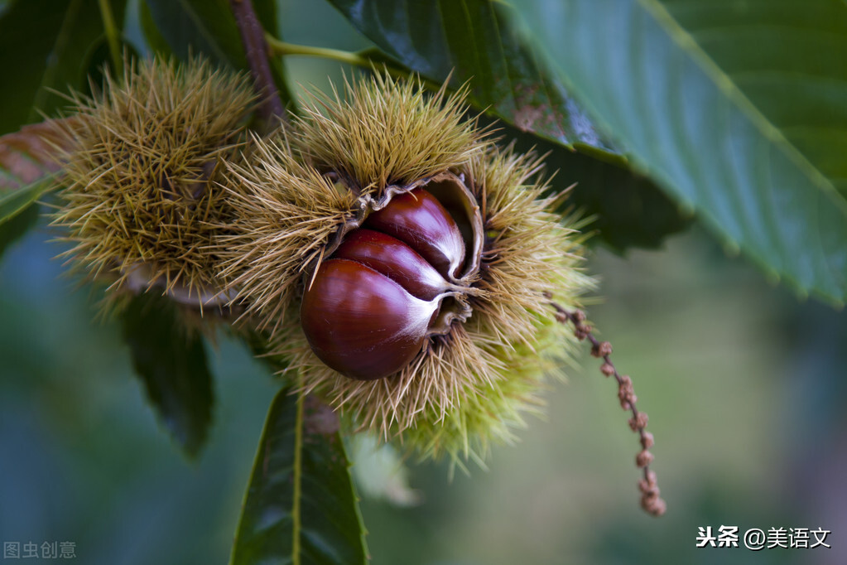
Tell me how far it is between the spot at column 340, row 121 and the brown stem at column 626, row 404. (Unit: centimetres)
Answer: Roughly 9.2 centimetres in a straight line.
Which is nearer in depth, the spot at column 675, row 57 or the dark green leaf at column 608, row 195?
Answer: The closer one is the spot at column 675, row 57.
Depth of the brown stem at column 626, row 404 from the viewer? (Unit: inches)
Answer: Depth: 7.9 inches.
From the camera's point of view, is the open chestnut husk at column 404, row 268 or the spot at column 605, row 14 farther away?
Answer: the open chestnut husk at column 404, row 268
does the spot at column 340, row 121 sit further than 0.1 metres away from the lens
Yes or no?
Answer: yes
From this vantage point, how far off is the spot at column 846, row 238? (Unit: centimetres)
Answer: Somewhere near 15.2 centimetres.
